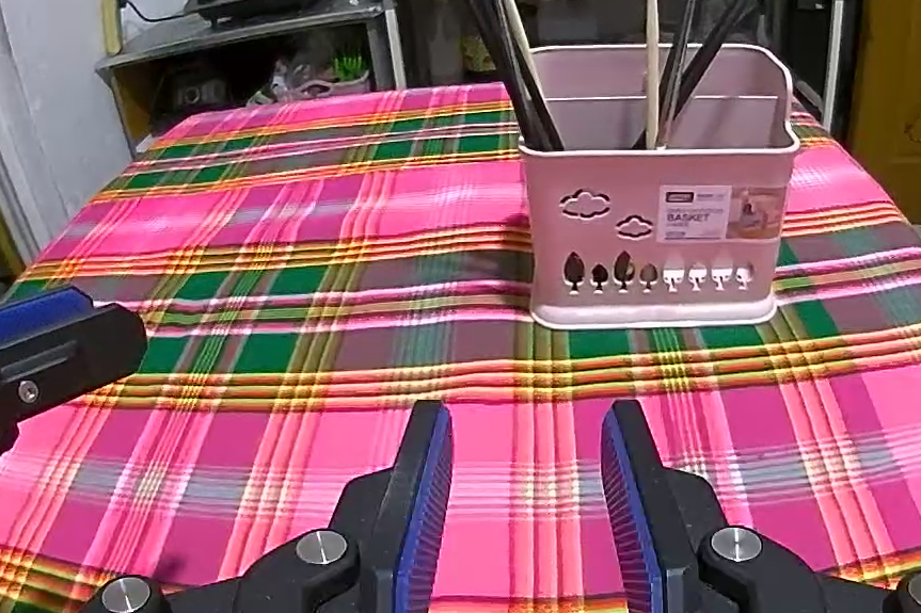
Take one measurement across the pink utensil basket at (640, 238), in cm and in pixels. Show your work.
Real size ≈ 14.0 cm
Opposite edges: (526, 188), (789, 184)
Size in the image = √((789 - 526)² + (188 - 184)²) = 263 px
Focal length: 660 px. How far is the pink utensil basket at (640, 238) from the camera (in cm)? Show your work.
Distance = focal length × real size / size in the image = 660 × 14.0 / 263 = 35.1 cm
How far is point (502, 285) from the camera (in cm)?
41.9
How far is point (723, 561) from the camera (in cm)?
7.6
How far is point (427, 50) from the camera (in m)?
1.65
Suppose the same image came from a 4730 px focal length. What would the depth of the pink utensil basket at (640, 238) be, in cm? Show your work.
Distance = focal length × real size / size in the image = 4730 × 14.0 / 263 = 251.8 cm
